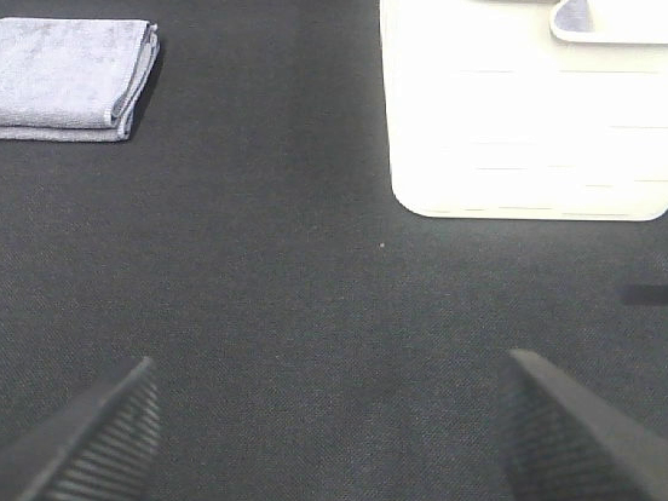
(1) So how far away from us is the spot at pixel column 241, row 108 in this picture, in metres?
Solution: Around 0.551m.
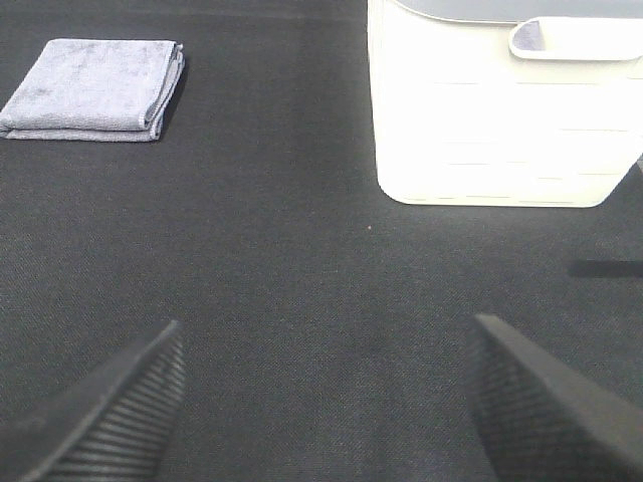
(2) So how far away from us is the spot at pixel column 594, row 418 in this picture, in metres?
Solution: Around 0.075m.
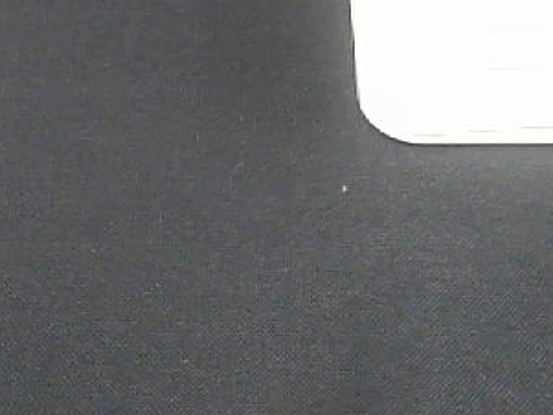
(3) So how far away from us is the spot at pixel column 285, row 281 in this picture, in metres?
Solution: Around 0.420m.
